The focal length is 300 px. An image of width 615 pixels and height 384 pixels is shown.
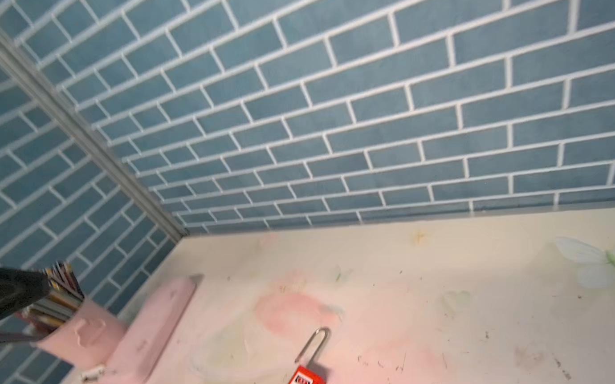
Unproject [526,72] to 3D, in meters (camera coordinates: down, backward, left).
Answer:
(-0.136, -0.347, -0.266)

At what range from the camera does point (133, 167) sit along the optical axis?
2.711 feet

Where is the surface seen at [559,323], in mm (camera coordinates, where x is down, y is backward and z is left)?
(136, -282, -281)

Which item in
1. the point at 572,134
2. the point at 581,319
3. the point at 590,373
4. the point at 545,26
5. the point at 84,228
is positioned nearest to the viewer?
the point at 590,373

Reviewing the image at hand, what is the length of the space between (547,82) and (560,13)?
0.068 m

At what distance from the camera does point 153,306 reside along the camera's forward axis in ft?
2.055

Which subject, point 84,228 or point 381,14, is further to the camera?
point 84,228

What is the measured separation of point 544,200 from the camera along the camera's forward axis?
0.423 metres

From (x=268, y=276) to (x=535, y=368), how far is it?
44.3 cm

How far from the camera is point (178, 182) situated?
796mm

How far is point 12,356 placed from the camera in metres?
0.635

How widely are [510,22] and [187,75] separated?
1.614ft

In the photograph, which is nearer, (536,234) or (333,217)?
(536,234)

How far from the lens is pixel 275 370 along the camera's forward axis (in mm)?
412

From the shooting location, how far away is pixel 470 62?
0.370m

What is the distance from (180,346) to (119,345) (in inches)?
4.71

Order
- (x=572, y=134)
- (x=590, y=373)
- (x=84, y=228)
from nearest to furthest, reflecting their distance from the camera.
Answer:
(x=590, y=373) < (x=572, y=134) < (x=84, y=228)

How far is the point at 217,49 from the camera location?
1.709ft

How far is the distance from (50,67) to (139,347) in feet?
1.776

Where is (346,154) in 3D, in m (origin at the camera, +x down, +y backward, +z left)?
(-0.058, -0.534, -0.073)

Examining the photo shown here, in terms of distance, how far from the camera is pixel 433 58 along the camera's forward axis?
38.6 cm

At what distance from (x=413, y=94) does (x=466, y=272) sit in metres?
0.246

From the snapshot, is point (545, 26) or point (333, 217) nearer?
point (545, 26)
